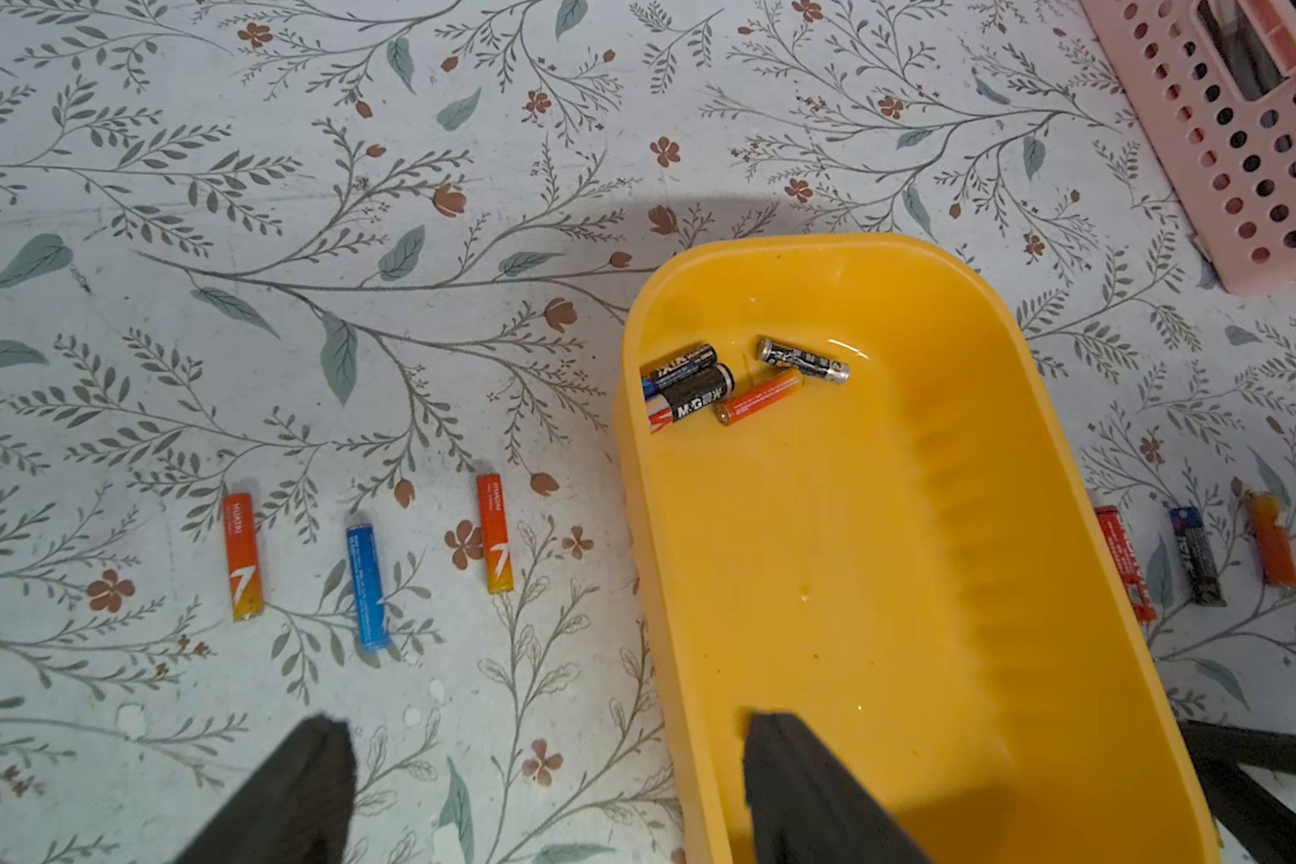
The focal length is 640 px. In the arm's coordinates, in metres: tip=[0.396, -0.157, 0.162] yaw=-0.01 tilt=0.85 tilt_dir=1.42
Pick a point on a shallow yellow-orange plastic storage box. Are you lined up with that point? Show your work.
Shallow yellow-orange plastic storage box: at (875, 564)
Going straight down, the gripper lands at: (500, 692)
Error right in the image ≈ 0.158 m
Error up in the image ≈ 0.045 m
Image right, in the arm's axes = (cos(yaw), sin(yaw)) = (cos(-0.01), sin(-0.01)) = (1.000, -0.010)
Image up, in the arm's axes = (-sin(yaw), cos(yaw)) = (0.010, 1.000)
Move = error right × image right + error up × image up = 0.158 × (1.000, -0.010) + 0.045 × (0.010, 1.000) = (0.158, 0.043) m
Goal = tip + move = (0.396, -0.157) + (0.158, 0.043) = (0.554, -0.114) m
Length of the move = √(0.158² + 0.043²) = 0.164 m
Lined up (within 0.02 m)? 0.164 ≥ 0.02, so no
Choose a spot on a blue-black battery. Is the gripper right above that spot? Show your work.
Blue-black battery: at (364, 560)
Going straight down, the gripper lands at: (500, 692)
Error right in the image ≈ -0.052 m
Error up in the image ≈ 0.042 m
Image right, in the arm's axes = (cos(yaw), sin(yaw)) = (cos(-0.01), sin(-0.01)) = (1.000, -0.010)
Image up, in the arm's axes = (-sin(yaw), cos(yaw)) = (0.010, 1.000)
Move = error right × image right + error up × image up = -0.052 × (1.000, -0.010) + 0.042 × (0.010, 1.000) = (-0.052, 0.043) m
Goal = tip + move = (0.396, -0.157) + (-0.052, 0.043) = (0.344, -0.114) m
Length of the move = √((-0.052)² + 0.043²) = 0.067 m
Lined up (within 0.02 m)? 0.067 ≥ 0.02, so no
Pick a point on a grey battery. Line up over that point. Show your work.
Grey battery: at (779, 356)
Going straight down, the gripper lands at: (500, 692)
Error right in the image ≈ 0.121 m
Error up in the image ≈ 0.129 m
Image right, in the arm's axes = (cos(yaw), sin(yaw)) = (cos(-0.01), sin(-0.01)) = (1.000, -0.010)
Image up, in the arm's axes = (-sin(yaw), cos(yaw)) = (0.010, 1.000)
Move = error right × image right + error up × image up = 0.121 × (1.000, -0.010) + 0.129 × (0.010, 1.000) = (0.122, 0.128) m
Goal = tip + move = (0.396, -0.157) + (0.122, 0.128) = (0.518, -0.029) m
Length of the move = √(0.122² + 0.128²) = 0.177 m
Lined up to begin with (within 0.02 m)? 0.177 ≥ 0.02, so no
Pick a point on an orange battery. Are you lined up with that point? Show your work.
Orange battery: at (236, 512)
Going straight down, the gripper lands at: (500, 692)
Error right in the image ≈ -0.099 m
Error up in the image ≈ 0.058 m
Image right, in the arm's axes = (cos(yaw), sin(yaw)) = (cos(-0.01), sin(-0.01)) = (1.000, -0.010)
Image up, in the arm's axes = (-sin(yaw), cos(yaw)) = (0.010, 1.000)
Move = error right × image right + error up × image up = -0.099 × (1.000, -0.010) + 0.058 × (0.010, 1.000) = (-0.098, 0.059) m
Goal = tip + move = (0.396, -0.157) + (-0.098, 0.059) = (0.298, -0.098) m
Length of the move = √((-0.098)² + 0.059²) = 0.114 m
Lined up (within 0.02 m)? 0.114 ≥ 0.02, so no
